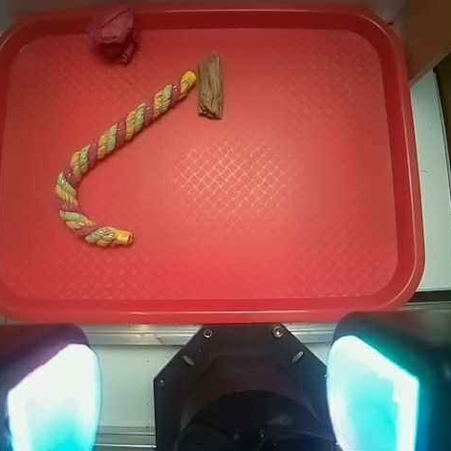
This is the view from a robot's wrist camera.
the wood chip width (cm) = 2.2
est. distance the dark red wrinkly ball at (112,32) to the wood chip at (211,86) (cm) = 10.2
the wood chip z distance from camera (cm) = 28.7
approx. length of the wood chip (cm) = 6.2
